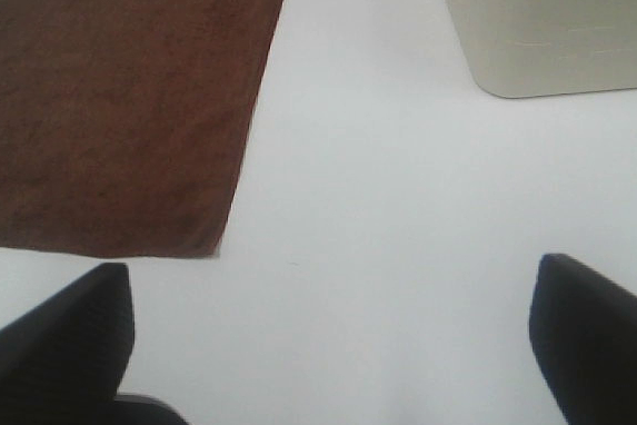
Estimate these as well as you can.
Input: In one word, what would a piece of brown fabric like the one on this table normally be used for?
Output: Wiping
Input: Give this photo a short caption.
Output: Gripper above a mostly bare white surface
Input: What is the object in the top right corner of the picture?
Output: It is a smooth beige or greyish object with a rounded corner, only partly in view.
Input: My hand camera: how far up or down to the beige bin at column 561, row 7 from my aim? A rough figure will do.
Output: Up by 1 inch.
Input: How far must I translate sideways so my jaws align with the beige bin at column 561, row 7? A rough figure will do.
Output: Right by 7 inches.
